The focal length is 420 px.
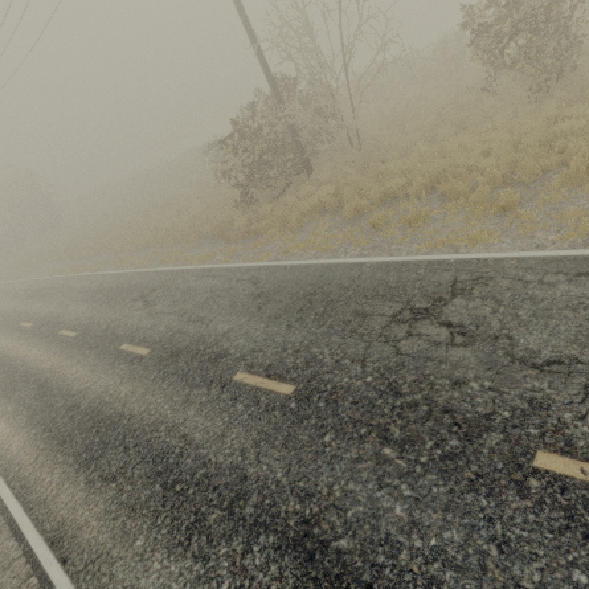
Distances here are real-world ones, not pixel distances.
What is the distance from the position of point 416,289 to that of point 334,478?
3623 mm

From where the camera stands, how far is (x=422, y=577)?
11.7ft

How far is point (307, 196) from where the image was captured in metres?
14.8

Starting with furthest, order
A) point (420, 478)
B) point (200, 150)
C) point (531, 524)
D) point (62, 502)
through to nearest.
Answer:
point (200, 150), point (62, 502), point (420, 478), point (531, 524)

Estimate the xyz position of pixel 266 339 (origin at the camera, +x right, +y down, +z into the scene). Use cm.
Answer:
(-50, 86, 807)

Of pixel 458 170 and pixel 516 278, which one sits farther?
pixel 458 170

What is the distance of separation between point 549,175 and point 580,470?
7.06 meters

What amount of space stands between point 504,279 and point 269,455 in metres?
4.33

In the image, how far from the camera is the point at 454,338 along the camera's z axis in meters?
5.71

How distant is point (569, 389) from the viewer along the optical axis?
167 inches

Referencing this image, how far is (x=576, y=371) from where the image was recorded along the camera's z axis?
4.39m

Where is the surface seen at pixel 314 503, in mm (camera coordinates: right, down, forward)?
(236, 2360, 4693)

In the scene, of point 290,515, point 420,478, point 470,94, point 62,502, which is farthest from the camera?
point 470,94

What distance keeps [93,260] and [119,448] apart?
19006mm

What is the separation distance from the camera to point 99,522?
20.7 feet

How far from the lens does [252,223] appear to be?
52.2ft

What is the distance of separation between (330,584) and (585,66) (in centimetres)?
1461

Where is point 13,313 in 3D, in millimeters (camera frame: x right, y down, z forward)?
(-13050, 907, 20946)

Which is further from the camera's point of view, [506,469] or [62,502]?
[62,502]

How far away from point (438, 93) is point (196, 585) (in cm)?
1882

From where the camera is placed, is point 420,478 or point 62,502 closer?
point 420,478

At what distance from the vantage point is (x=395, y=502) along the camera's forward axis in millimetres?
4224

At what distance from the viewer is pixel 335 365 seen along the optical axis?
6447 millimetres
